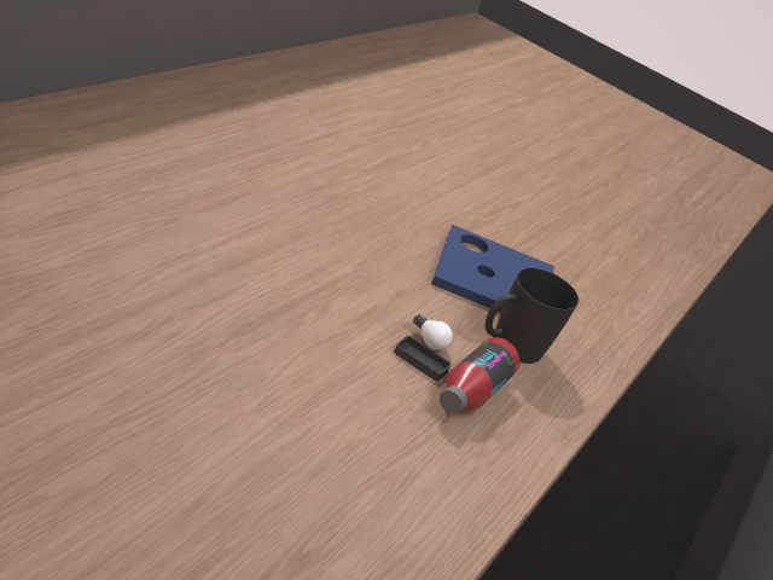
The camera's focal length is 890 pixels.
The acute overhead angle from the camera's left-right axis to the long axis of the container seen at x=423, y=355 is 32°.
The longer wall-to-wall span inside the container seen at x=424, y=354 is 64 mm.
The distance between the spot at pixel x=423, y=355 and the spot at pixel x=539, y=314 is 157 mm.
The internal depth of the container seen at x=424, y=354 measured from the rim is 10 mm.
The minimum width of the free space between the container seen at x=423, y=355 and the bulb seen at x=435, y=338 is 6 mm.
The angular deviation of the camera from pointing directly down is 57°.
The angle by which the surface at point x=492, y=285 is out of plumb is 90°.
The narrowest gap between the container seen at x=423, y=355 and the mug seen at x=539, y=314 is 80 mm.
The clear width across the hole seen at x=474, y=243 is 46 mm.
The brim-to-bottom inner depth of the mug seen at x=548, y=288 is 93 mm.
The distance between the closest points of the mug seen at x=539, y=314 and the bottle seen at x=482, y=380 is 32 mm.
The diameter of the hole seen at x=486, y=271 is 29 mm.
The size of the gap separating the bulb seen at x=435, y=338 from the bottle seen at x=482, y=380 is 33 mm.
